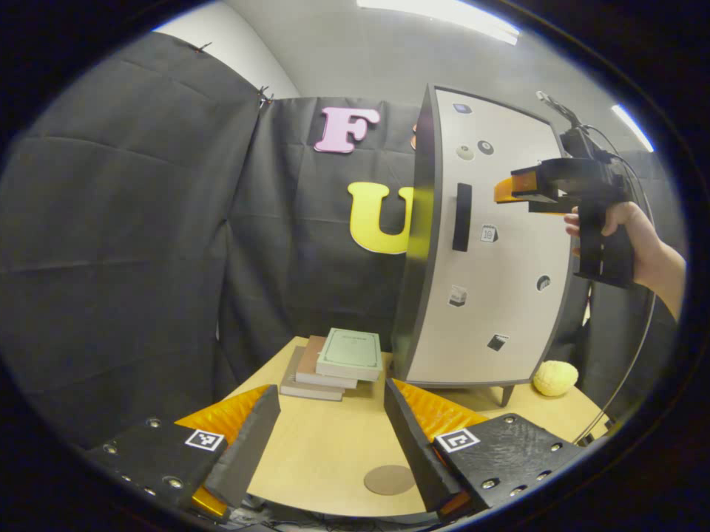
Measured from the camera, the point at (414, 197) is 74.9 centimeters away.
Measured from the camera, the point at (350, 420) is 48.3 centimeters away.
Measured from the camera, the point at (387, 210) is 97.9 centimeters away.
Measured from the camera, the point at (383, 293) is 97.1 centimeters away.
